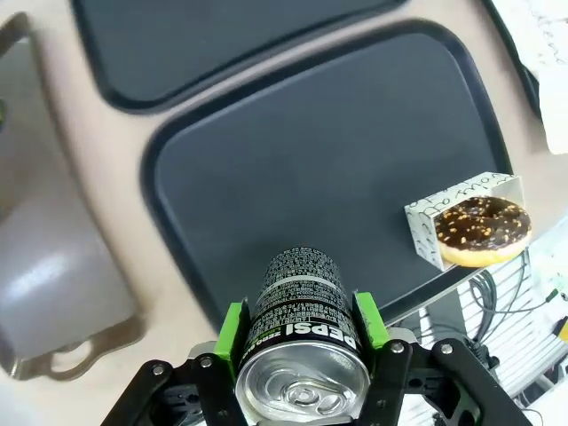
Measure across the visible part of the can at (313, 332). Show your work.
Physical span ≈ 4.0 cm
Endpoints: (245, 341), (355, 328)
Span in pixels = √((355 - 245)² + (341 - 328)²) = 111 px
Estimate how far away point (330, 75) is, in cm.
26.9
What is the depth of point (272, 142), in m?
0.277
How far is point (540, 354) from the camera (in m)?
0.549
